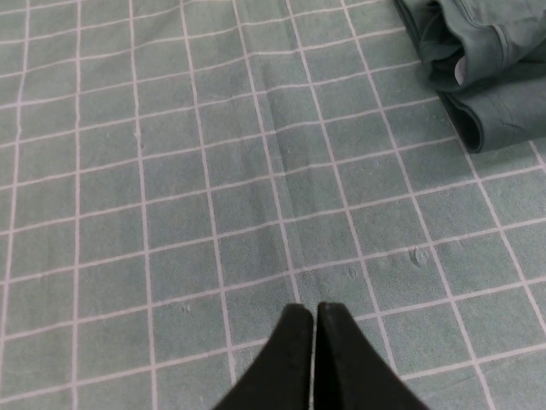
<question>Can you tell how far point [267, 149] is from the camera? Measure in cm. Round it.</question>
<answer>39</answer>
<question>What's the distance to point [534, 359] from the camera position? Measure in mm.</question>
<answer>293</answer>
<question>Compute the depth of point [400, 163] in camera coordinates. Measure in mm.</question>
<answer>370</answer>
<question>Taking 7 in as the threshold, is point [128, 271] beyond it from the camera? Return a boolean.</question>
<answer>True</answer>
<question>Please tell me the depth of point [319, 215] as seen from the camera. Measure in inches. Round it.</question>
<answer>14</answer>
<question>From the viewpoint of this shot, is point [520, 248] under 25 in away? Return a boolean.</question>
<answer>True</answer>
